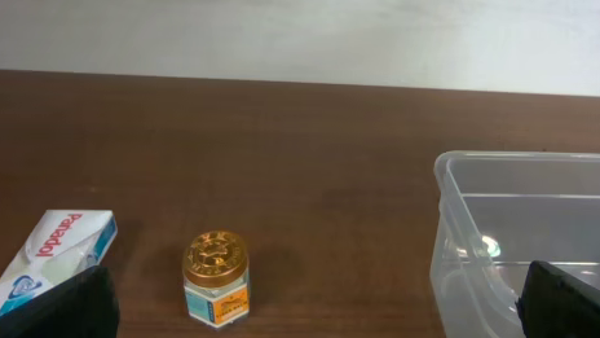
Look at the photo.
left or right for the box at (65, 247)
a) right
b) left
b)
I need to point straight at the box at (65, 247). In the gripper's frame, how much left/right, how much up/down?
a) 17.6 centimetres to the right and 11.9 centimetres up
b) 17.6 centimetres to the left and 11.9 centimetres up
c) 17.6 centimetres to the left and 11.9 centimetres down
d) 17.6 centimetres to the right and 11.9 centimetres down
c)
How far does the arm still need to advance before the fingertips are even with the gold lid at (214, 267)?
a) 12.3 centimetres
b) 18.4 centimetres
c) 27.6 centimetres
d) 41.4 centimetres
a)
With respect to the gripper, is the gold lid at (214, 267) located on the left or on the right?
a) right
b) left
b)
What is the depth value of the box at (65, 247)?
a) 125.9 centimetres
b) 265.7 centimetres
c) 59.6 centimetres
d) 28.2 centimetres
d)
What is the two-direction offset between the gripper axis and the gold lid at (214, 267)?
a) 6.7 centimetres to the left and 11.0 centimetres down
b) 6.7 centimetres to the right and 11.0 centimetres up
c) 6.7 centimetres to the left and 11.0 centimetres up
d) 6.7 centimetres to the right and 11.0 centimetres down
a)
